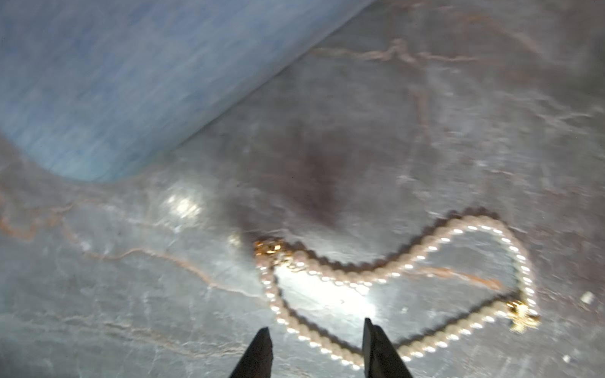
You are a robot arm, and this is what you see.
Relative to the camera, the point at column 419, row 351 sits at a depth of 0.14 metres.
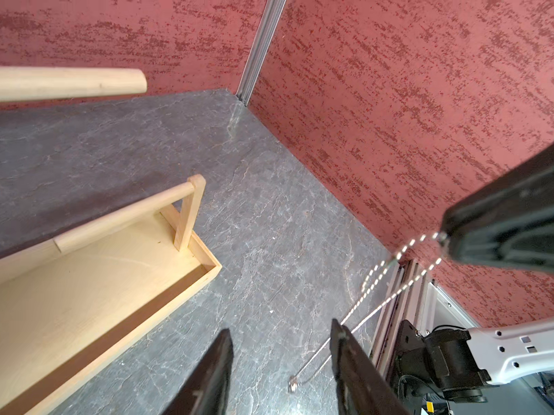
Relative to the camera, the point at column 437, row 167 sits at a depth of 0.55 metres.
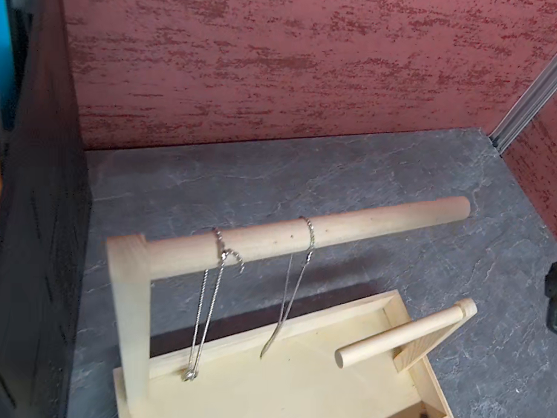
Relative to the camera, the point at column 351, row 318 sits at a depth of 0.49 metres.
